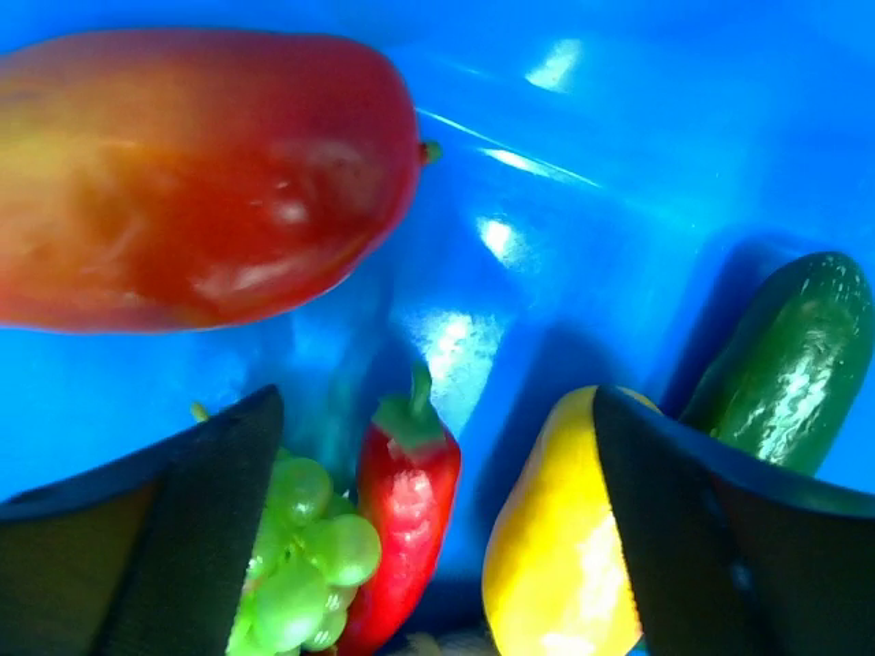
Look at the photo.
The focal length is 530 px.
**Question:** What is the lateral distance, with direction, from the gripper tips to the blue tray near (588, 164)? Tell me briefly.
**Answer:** Best guess: 4.7 cm to the right.

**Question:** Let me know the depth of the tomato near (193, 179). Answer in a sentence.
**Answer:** I'd say 9.5 cm.

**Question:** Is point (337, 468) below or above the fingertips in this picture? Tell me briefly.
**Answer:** In the picture, point (337, 468) is below the fingertips.

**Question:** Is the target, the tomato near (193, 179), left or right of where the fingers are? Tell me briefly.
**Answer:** Left, judging by the image.

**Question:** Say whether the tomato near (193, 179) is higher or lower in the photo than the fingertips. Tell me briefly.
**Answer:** The tomato near (193, 179) is higher in the photo.

